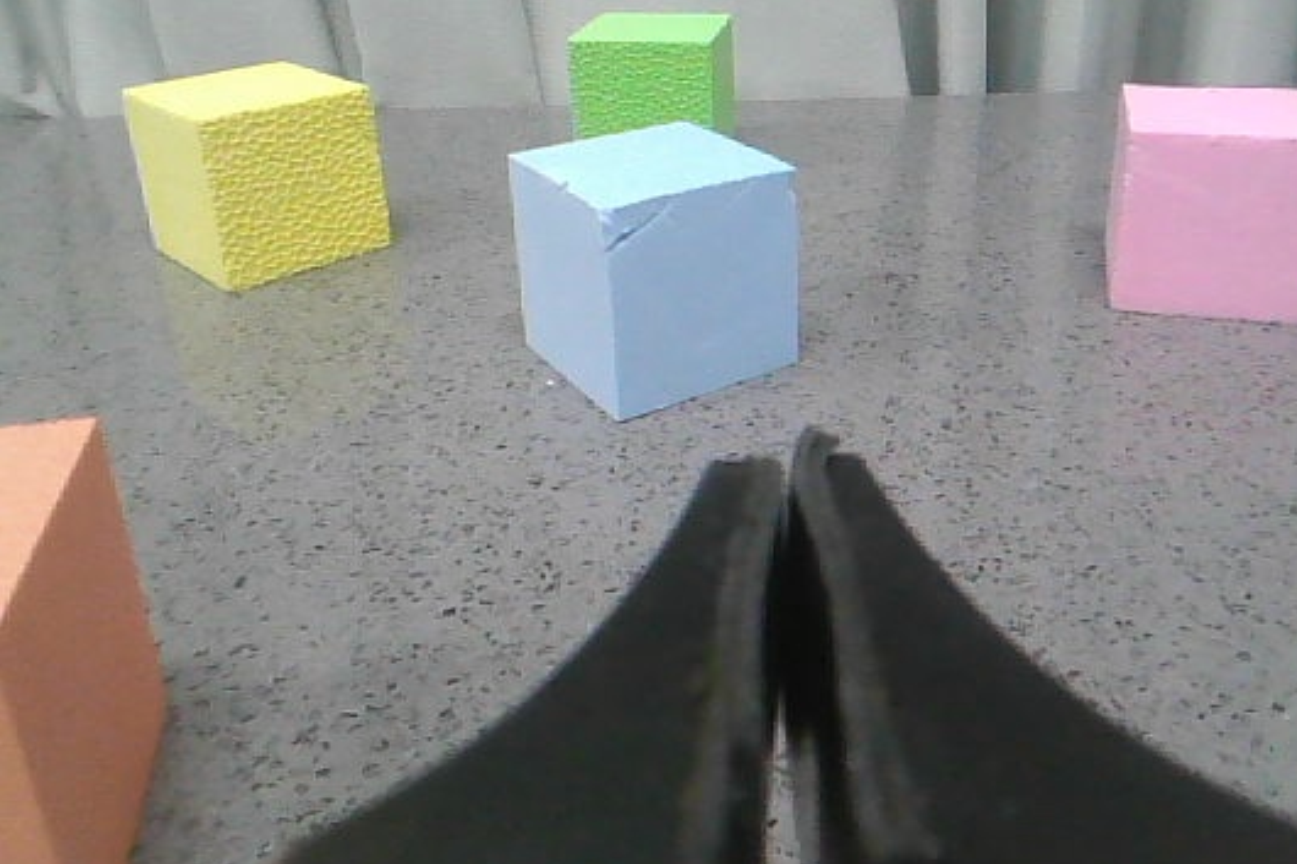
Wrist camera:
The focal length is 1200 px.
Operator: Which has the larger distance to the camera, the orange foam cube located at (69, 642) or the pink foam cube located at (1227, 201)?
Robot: Probably the pink foam cube.
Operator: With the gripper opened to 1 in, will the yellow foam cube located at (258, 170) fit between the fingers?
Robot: no
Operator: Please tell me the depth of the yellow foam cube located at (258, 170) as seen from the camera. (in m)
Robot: It's about 0.40 m away.
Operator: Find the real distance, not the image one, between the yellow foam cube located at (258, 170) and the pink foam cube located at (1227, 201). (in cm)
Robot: Straight line: 31 cm.
